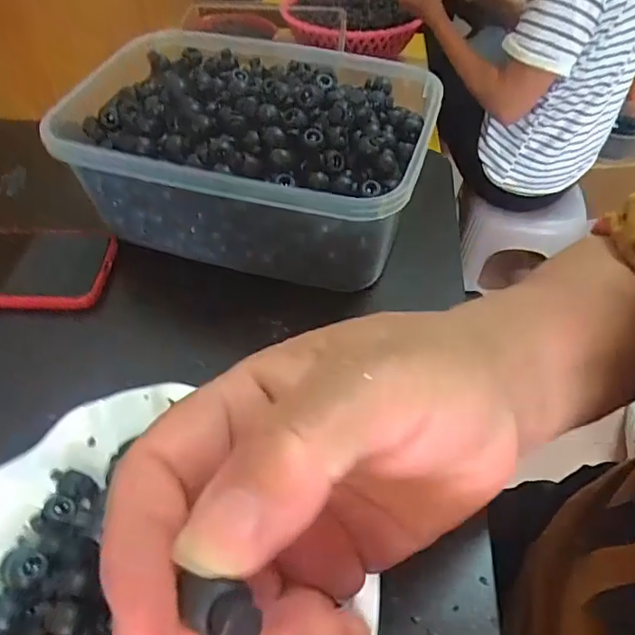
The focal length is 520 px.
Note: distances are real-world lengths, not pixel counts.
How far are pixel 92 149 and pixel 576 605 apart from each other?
351 mm

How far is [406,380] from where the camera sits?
123 millimetres

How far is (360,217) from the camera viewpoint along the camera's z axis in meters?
0.291

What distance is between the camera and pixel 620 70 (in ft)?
2.781

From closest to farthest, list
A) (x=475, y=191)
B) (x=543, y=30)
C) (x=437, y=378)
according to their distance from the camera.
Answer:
1. (x=437, y=378)
2. (x=543, y=30)
3. (x=475, y=191)

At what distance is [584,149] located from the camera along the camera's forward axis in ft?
3.155

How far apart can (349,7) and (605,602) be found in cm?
106.0

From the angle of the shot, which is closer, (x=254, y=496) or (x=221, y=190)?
(x=254, y=496)

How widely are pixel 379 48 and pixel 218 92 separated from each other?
73.8 cm

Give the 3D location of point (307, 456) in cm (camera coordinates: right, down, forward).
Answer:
(-0.2, 2.9, 10.9)

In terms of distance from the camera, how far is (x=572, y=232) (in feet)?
3.671

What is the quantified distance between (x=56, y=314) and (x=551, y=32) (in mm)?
754

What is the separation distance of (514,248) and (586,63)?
0.393m

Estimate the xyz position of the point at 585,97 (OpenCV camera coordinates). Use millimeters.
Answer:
(436, -358, 853)

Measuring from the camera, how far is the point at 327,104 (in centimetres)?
32.6

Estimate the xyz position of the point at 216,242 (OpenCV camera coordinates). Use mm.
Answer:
(-68, -50, 352)

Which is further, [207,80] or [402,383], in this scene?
[207,80]

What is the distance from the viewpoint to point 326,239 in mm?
325

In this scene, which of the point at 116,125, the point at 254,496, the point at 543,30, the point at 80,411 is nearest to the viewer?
the point at 254,496

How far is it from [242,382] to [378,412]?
1.55 inches

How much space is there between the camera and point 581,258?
26.8cm

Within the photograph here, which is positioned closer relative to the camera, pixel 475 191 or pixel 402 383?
pixel 402 383

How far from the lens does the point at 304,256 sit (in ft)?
1.122
